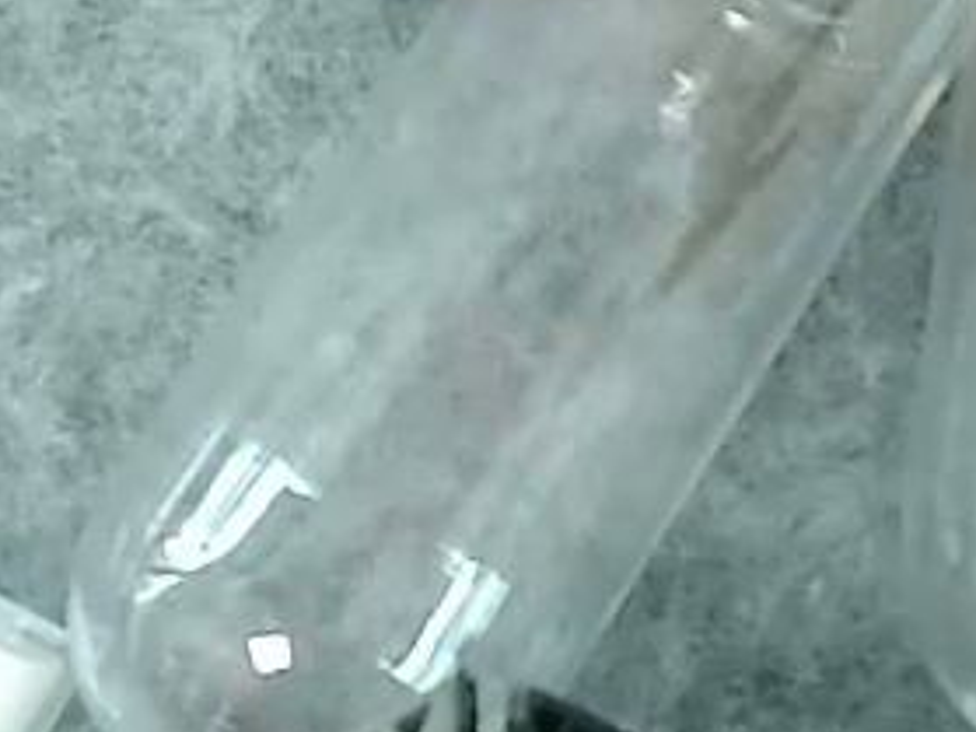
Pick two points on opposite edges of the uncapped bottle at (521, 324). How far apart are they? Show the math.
Actual size ≈ 5.8 cm
Endpoints: (304, 180), (715, 453)
Size in the image = √((715 - 304)² + (453 - 180)²) = 493 px
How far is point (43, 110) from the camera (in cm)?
18.2
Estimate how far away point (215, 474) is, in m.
0.16
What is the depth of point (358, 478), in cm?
15.9
